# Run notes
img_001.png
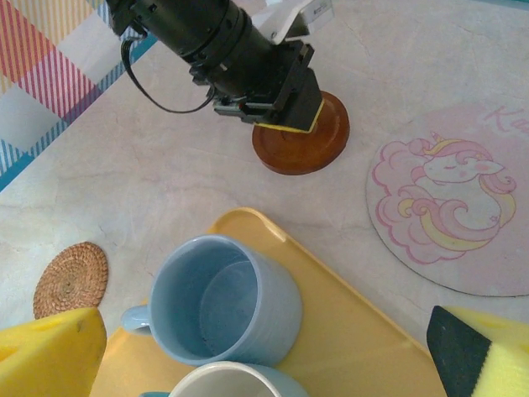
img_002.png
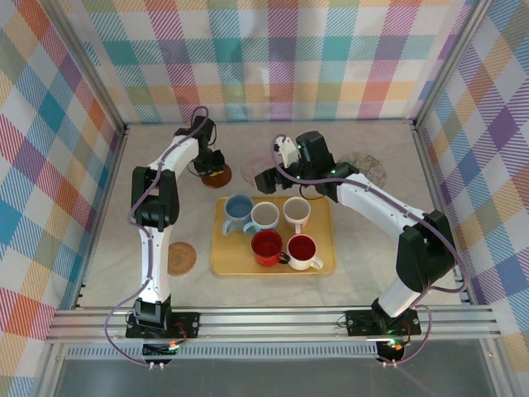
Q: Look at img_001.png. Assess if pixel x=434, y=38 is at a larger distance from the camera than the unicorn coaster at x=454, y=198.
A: yes
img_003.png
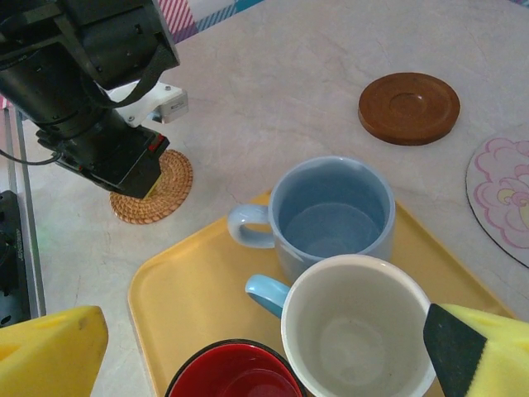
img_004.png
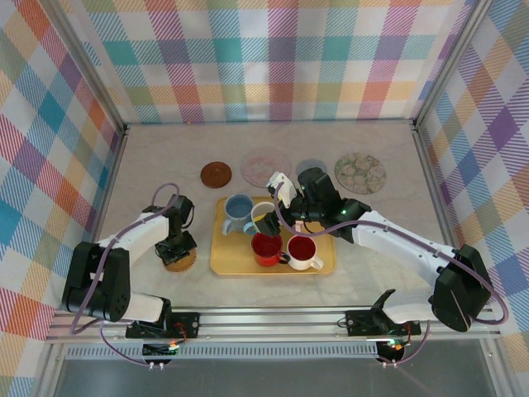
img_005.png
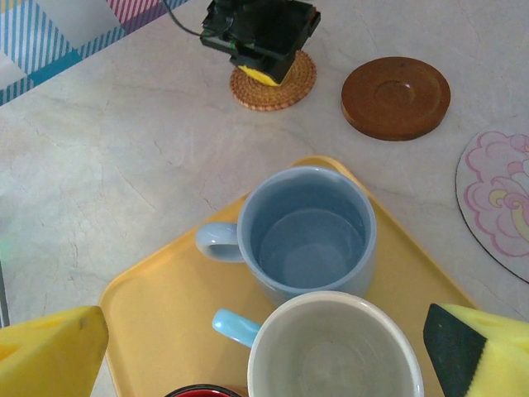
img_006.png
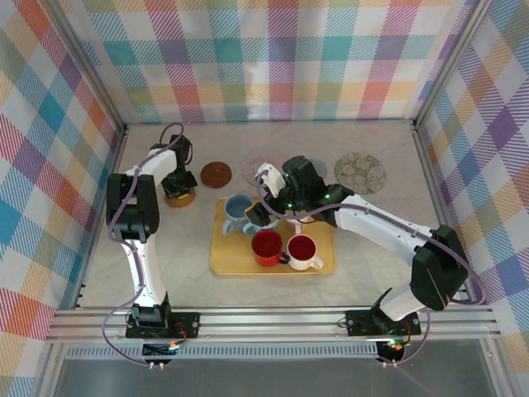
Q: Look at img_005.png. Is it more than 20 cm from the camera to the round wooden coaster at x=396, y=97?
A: yes
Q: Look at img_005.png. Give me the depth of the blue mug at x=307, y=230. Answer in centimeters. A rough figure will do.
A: roughly 29 cm
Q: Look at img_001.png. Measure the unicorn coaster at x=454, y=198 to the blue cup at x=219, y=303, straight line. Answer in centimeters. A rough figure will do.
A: roughly 23 cm
